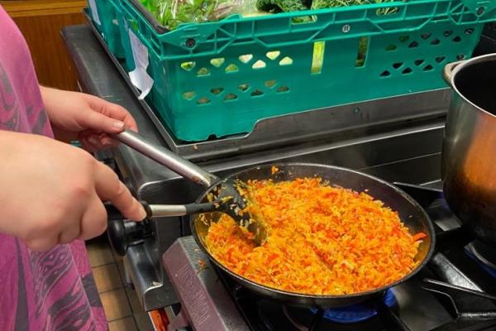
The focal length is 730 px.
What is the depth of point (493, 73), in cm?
101.0
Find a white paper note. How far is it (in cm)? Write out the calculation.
Position in the image: (140, 66)
Endpoints: (130, 29), (144, 98)
Span in pixels = sqrt((144 - 130)**2 + (98 - 29)**2) = 70 px
True span ~ 11.2 cm
Depth = focal length * true span / span in pixels = 730 * 11.2 / 70 = 116.8 cm
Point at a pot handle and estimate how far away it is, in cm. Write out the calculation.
Position in the image: (167, 158)
Endpoints: (117, 133), (214, 183)
Span in pixels = sqrt((214 - 117)**2 + (183 - 133)**2) = 109 px
True span ~ 14.6 cm
Depth = focal length * true span / span in pixels = 730 * 14.6 / 109 = 97.8 cm
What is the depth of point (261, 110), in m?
1.121
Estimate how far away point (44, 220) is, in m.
0.719
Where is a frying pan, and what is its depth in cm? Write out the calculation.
Position in the image: (292, 173)
Endpoints: (116, 136), (433, 250)
Span in pixels = sqrt((433 - 116)**2 + (250 - 136)**2) = 337 px
True span ~ 45.9 cm
Depth = focal length * true span / span in pixels = 730 * 45.9 / 337 = 99.4 cm
